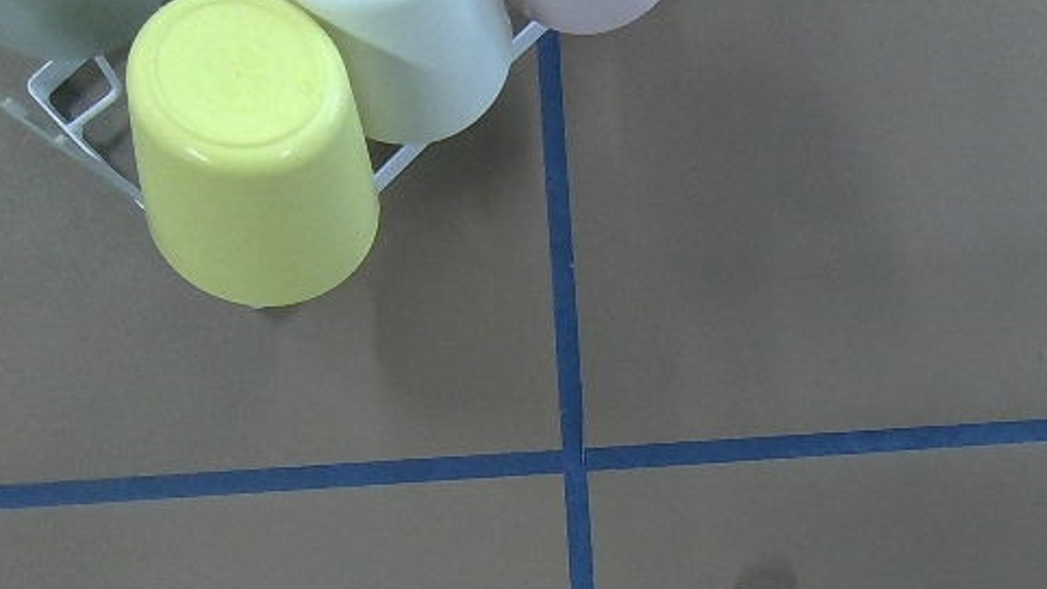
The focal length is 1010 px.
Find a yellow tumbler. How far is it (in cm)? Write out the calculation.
Location: (261, 203)
Edge pixels: (139, 171), (359, 122)
Size in pixels = √((359 - 139)² + (171 - 122)²) = 225 px
Real size ≈ 6.4 cm
Distance = focal length × real size / size in pixels = 1010 × 6.4 / 225 = 28.7 cm
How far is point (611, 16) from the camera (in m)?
0.35
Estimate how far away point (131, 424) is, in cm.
41.8
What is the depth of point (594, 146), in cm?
43.6
